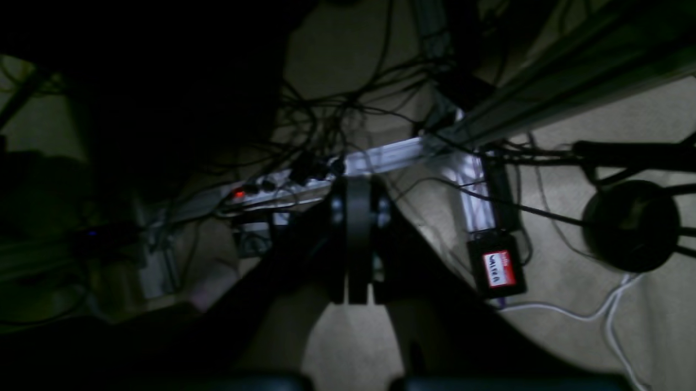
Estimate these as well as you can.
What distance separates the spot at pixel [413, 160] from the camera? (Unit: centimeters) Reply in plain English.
In this image, the depth of the spot at pixel [413, 160] is roughly 69.0 centimeters.
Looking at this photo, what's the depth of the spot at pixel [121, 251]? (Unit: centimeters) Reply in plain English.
The range from the camera to the spot at pixel [121, 251] is 79.2 centimeters.
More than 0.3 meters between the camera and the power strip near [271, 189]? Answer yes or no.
Yes.
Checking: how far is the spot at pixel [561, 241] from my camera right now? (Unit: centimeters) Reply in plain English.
Relative to the camera, the spot at pixel [561, 241] sits at a depth of 73.1 centimeters.
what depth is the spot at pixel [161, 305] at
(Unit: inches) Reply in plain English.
The camera is separated from the spot at pixel [161, 305] by 30.9 inches.
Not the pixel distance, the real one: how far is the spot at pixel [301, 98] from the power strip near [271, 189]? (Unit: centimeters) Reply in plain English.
The straight-line distance between the spot at pixel [301, 98] and the power strip near [271, 189] is 23.0 centimeters.
